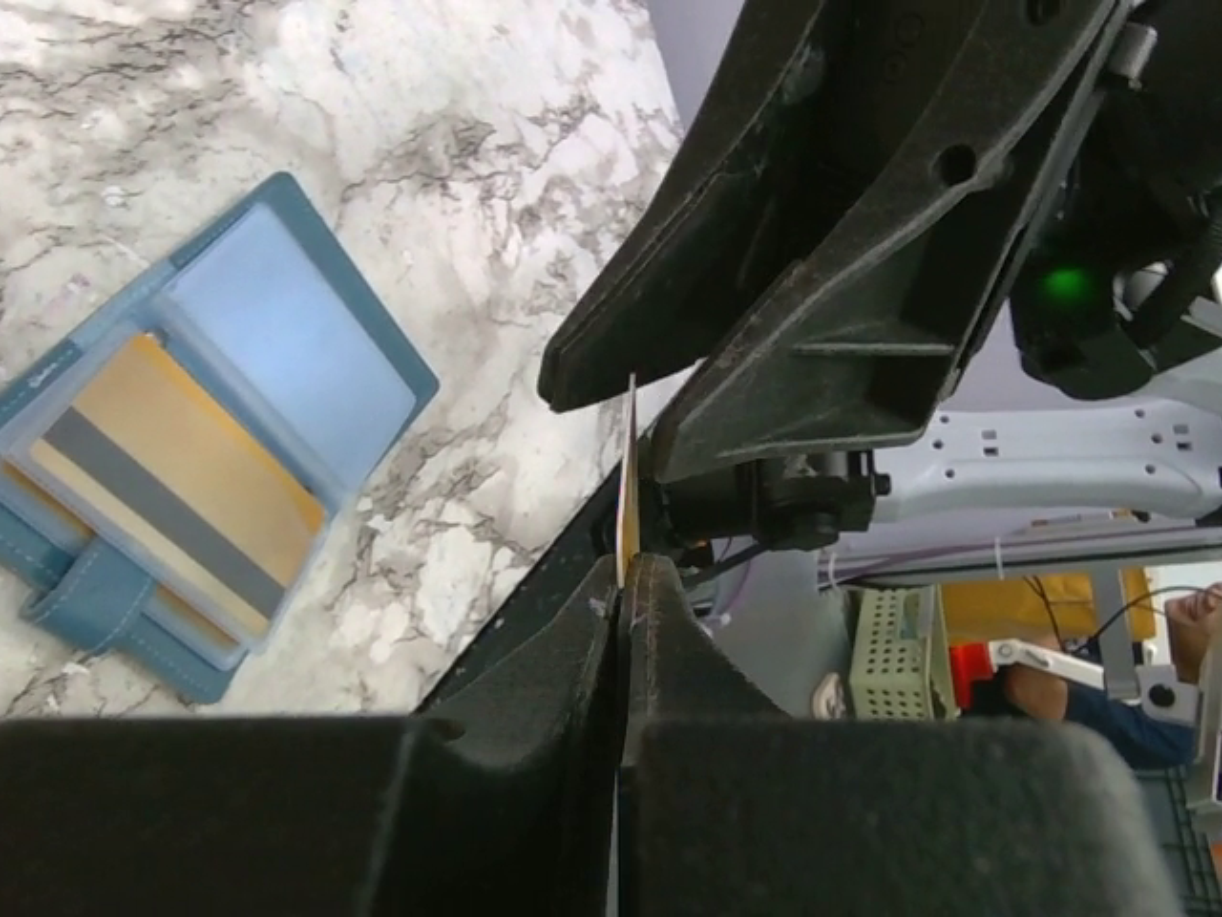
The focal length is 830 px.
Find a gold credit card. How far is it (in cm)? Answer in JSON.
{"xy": [146, 447], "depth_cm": 23.7}
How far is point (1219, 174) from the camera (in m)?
0.22
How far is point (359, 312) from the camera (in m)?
0.32
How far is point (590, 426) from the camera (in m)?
0.50
